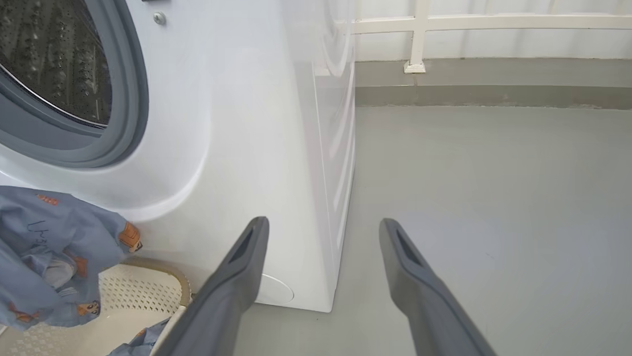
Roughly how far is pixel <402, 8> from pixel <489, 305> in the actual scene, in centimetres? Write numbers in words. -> eighty-two centimetres
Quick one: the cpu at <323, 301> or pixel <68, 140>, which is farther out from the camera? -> not in view
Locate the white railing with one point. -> <418, 26>
